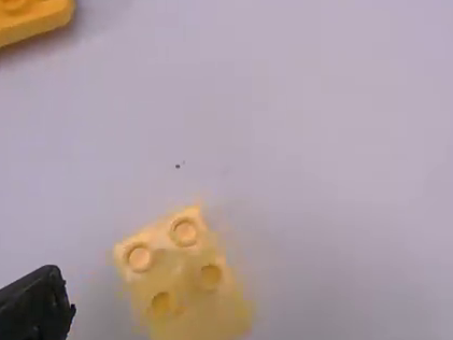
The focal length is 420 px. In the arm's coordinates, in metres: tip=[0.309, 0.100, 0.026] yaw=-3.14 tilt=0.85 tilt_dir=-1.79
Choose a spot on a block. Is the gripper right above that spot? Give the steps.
Block: at (194, 310)
Spot straight below the gripper: (240, 291)
Gap right in the picture ≈ -0.014 m
Gap up in the picture ≈ -0.006 m
Picture right, in the arm's axes = (cos(yaw), sin(yaw)) = (cos(-3.14), sin(-3.14)) = (-1.000, -0.002)
Picture up, in the arm's axes = (-sin(yaw), cos(yaw)) = (0.002, -1.000)
Move = gap right * picture right + gap up * picture up = -0.014 * (-1.000, -0.002) + (-0.006) * (0.002, -1.000) = (0.014, 0.006) m
New position = tip + move = (0.309, 0.100) + (0.014, 0.006) = (0.323, 0.106) m
Distance to move = sqrt(0.014^2 + 0.006^2) = 0.015 m
Lined up (within 0.02 m)? 0.015 < 0.02, so yes
